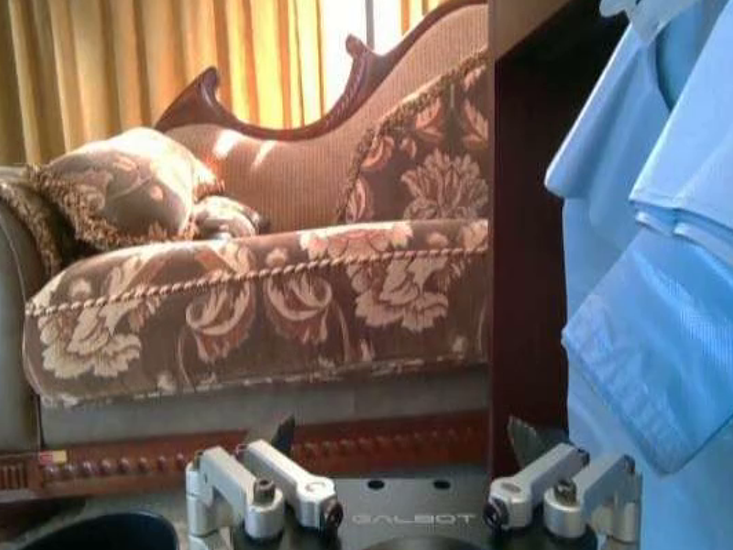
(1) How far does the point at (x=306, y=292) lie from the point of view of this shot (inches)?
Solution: About 34.4 inches
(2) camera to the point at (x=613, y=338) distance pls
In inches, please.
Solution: About 8.0 inches
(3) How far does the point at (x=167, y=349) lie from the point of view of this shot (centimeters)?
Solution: About 86.3 centimeters
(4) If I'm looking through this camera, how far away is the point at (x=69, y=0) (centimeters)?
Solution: About 220.0 centimeters
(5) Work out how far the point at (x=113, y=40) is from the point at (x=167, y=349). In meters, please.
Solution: About 1.973 meters
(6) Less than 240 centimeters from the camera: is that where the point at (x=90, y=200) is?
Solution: Yes
